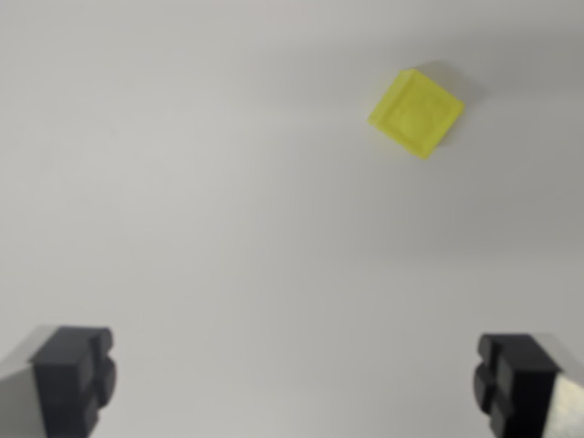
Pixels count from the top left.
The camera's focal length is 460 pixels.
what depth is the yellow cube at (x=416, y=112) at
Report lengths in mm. Approximately 382 millimetres.
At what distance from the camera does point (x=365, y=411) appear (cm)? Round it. It's about 51 centimetres away.
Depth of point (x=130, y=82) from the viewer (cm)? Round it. Point (x=130, y=82) sits about 43 centimetres away.
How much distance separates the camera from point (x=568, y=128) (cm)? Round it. It's about 43 centimetres away.
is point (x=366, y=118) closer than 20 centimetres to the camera No
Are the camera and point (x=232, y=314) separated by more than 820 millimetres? No
